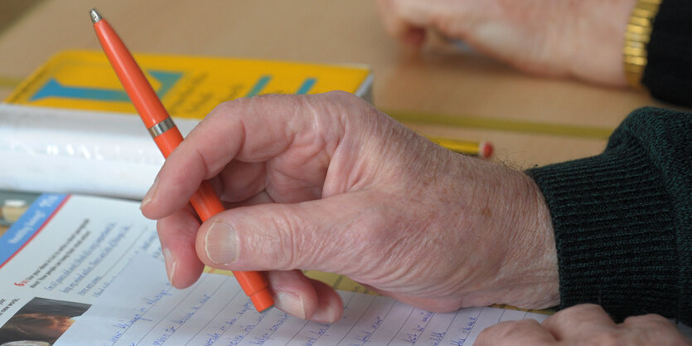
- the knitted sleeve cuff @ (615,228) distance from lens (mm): 451
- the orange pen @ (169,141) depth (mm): 437
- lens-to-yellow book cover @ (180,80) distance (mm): 603
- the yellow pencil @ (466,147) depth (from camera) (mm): 546
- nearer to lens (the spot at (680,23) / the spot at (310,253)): spot at (310,253)
